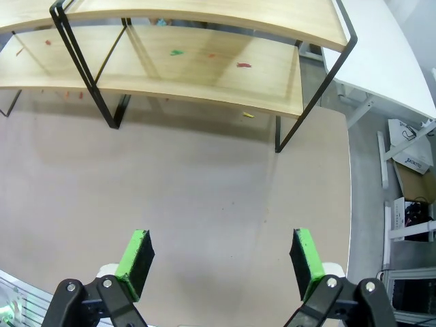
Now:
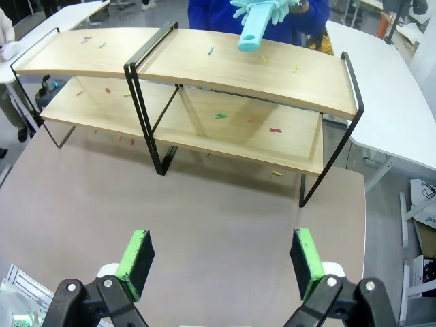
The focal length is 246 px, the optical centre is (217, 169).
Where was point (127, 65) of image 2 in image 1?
[53, 7]
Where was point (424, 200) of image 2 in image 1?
[404, 141]
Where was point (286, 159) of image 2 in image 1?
[258, 99]
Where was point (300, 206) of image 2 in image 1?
[277, 151]
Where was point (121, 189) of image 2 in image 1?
[74, 152]
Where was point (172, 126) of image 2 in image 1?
[119, 71]
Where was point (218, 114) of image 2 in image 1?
[173, 51]
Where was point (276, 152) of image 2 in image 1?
[246, 92]
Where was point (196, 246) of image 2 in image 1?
[162, 208]
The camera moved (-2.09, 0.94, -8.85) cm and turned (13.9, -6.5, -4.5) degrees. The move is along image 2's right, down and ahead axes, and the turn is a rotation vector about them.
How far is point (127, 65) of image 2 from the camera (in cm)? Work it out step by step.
In image 1: (53, 7)
Lens distortion: too large to triangulate
Depth ≈ 39.6 cm
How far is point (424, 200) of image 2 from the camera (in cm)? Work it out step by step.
In image 1: (404, 141)
Lens distortion: too large to triangulate
Depth ≈ 118.9 cm
